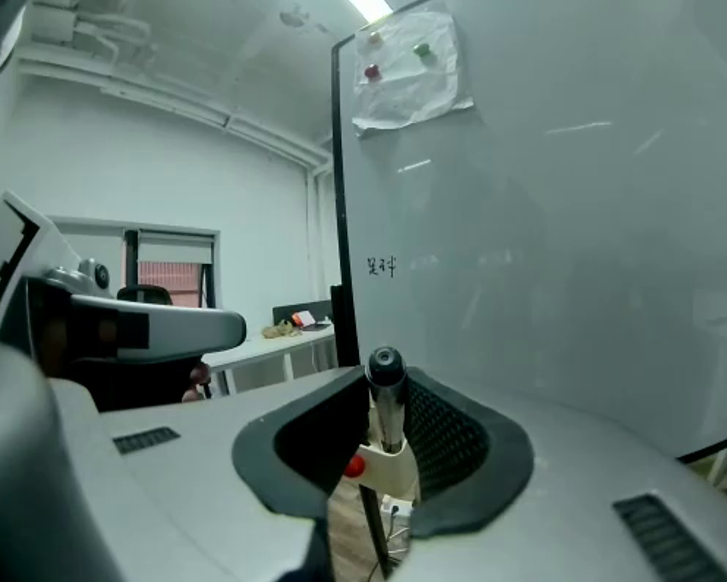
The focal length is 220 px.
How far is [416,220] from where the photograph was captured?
285 mm

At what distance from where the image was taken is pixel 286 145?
2.210 metres

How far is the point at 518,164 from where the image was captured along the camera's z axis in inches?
7.91

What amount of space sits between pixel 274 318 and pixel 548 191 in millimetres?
2301

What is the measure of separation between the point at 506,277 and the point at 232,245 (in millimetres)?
2323

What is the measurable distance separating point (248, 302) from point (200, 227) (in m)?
0.832

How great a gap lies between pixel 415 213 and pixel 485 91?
204mm

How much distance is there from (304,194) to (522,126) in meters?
2.798

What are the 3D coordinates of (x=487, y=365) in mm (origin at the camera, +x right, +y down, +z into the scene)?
(153, 98, 250)

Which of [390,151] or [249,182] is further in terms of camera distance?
[249,182]

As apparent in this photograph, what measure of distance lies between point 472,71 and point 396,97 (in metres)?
0.127

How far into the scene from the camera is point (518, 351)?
8.97 inches

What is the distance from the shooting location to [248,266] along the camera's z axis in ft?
6.931

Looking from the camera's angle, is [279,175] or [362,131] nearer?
[362,131]

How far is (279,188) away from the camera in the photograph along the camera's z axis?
2.367 m

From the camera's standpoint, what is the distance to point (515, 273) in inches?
8.74

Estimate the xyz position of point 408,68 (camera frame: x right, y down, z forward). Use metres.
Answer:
(0.066, -0.369, 0.257)

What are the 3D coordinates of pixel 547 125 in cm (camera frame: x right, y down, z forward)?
(22.0, -19.7, 17.0)

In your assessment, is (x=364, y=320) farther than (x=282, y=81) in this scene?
No

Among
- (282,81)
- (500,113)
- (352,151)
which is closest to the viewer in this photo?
(500,113)

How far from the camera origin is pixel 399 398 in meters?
0.101

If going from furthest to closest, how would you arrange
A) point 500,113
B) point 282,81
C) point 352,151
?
point 282,81, point 352,151, point 500,113

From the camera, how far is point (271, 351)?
63.75 inches
